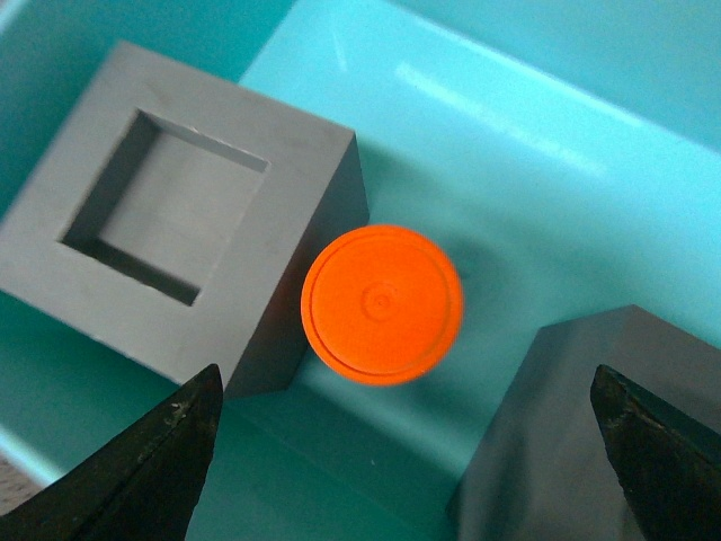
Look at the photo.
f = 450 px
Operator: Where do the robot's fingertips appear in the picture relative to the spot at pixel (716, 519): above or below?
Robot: above
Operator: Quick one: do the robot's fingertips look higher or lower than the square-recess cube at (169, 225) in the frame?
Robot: lower
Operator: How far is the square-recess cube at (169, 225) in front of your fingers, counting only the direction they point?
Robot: about 2.2 in
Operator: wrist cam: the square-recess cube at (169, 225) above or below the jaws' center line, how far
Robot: 0.5 in up
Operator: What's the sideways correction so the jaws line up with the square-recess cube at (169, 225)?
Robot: 2.7 in to the left
